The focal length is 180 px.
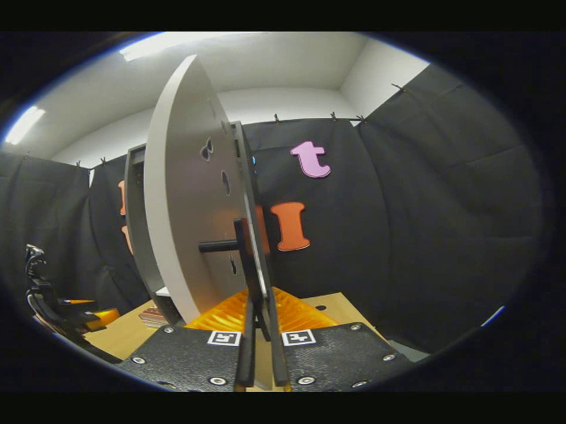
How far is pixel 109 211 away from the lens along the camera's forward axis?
2.449ft

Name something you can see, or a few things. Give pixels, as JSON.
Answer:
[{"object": "door", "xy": [182, 224]}]

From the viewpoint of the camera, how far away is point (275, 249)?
2.950ft

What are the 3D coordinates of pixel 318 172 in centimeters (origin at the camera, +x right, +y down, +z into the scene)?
(19.6, -24.7, 94.2)

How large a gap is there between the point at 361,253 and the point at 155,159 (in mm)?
1018

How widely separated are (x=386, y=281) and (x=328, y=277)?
0.419 meters

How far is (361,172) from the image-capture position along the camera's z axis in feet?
3.078

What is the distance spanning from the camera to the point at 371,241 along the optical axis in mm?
906

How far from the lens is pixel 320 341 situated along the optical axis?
59 mm

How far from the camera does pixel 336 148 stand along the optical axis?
37.60 inches

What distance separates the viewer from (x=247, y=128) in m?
0.954

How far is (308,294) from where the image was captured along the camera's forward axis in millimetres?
886

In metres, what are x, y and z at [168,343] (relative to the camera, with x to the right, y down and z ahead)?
(-0.050, 0.068, 0.044)

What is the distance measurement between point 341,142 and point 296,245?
2.419 ft

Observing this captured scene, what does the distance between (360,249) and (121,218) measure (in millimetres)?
1528
